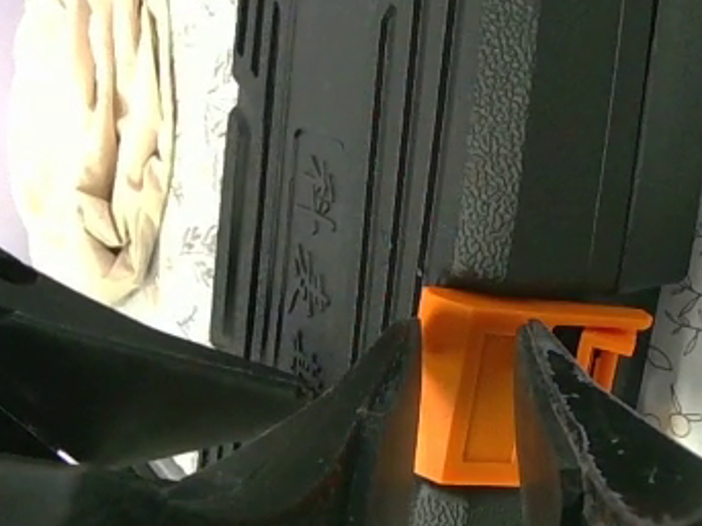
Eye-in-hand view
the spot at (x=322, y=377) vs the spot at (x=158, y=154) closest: The spot at (x=322, y=377)
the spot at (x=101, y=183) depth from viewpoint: 0.547 m
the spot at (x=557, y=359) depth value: 0.113 m
